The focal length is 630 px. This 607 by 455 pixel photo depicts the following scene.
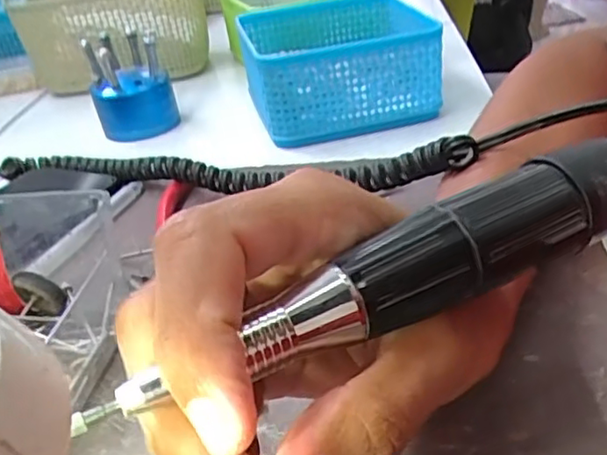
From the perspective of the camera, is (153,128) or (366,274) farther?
(153,128)

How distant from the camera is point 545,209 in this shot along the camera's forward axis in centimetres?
15.8

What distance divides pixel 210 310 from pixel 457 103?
38.9 cm

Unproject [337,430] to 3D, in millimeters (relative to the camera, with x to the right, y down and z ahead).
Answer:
(7, 42, 128)

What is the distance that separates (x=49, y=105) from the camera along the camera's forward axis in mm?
596

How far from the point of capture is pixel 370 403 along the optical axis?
133mm

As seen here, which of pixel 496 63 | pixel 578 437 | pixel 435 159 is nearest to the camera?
pixel 578 437

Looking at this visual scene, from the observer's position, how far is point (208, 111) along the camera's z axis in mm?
517

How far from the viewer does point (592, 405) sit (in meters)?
0.211

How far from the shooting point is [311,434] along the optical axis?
0.127m

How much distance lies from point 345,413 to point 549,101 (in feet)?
0.854

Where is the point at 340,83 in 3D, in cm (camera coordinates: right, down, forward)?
(2.5, -9.5, 41.8)

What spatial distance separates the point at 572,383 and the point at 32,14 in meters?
0.513

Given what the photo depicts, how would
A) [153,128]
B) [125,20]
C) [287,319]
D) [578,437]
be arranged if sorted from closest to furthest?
[287,319] → [578,437] → [153,128] → [125,20]

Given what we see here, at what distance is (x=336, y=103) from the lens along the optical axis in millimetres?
425

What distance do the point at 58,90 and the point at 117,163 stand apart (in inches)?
8.85

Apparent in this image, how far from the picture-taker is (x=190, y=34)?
1.914 feet

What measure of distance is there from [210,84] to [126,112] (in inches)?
4.56

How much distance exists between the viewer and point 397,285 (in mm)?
142

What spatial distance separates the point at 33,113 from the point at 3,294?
0.371 metres

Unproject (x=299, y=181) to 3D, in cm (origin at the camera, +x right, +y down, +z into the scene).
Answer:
(-0.1, -1.1, 15.6)

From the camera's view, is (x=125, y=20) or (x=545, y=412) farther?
(x=125, y=20)
